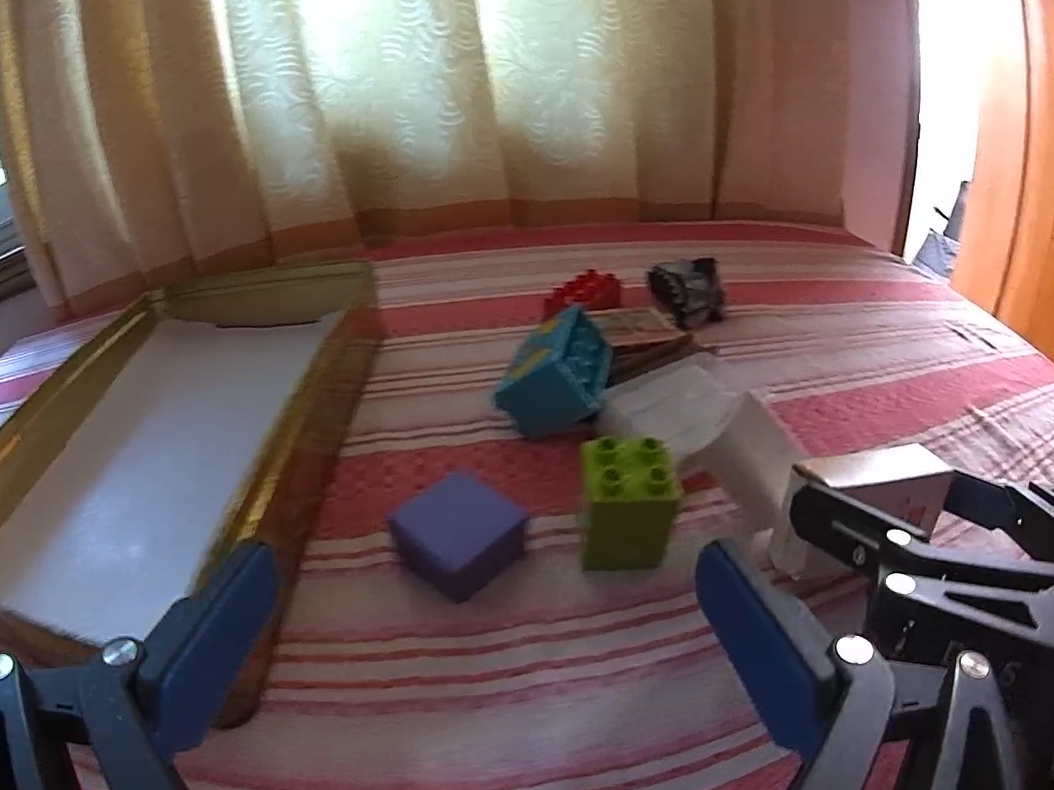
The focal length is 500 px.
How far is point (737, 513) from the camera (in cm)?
19.4
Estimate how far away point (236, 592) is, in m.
0.086
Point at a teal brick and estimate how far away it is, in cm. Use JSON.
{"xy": [554, 372], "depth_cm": 21.7}
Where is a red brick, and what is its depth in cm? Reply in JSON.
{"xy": [583, 290], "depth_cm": 34.4}
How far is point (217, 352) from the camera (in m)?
0.324
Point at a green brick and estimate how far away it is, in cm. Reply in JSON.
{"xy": [627, 502], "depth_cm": 15.8}
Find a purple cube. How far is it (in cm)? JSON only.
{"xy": [460, 535], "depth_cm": 17.3}
